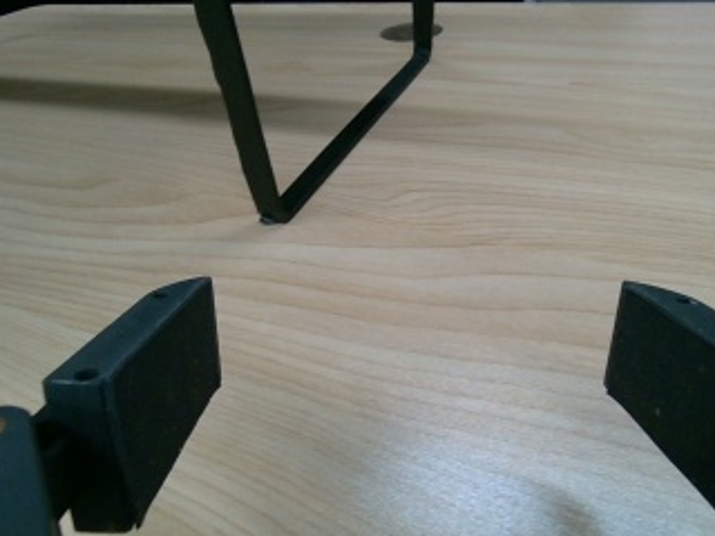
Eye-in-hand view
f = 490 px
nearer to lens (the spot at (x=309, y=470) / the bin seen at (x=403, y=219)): Not found.
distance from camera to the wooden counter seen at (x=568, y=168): 20.7 centimeters.
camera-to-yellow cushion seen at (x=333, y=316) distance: Not in this picture.
